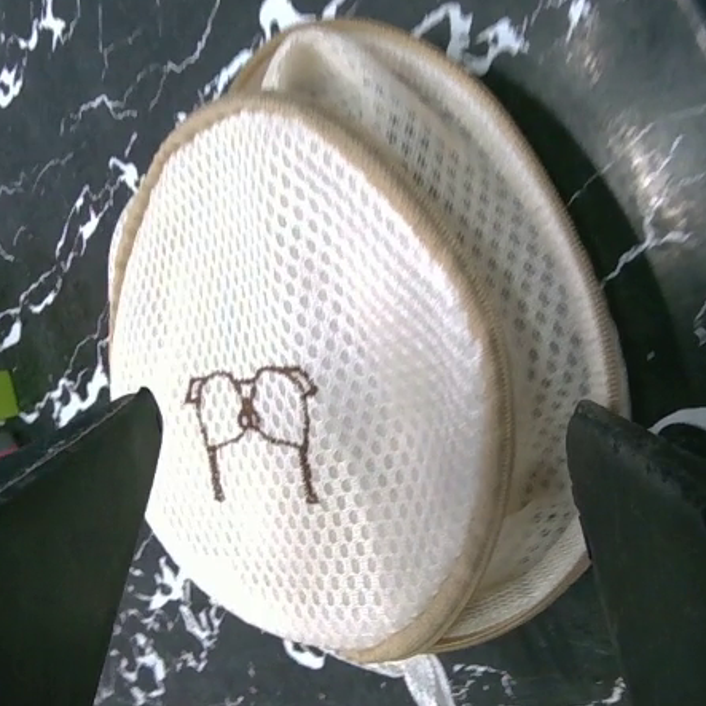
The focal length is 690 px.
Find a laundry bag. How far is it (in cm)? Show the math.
Position in the image: (341, 407)
Edges: (271, 41), (446, 651)
Apparent size = √((446 - 271)² + (651 - 41)²) = 635 px
Real size ≈ 16.6 cm
Distance from the camera = focal length × real size / apparent size = 690 × 16.6 / 635 = 18.0 cm
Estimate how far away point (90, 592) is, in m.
0.114
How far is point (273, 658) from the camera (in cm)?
26.7
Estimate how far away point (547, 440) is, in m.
0.151
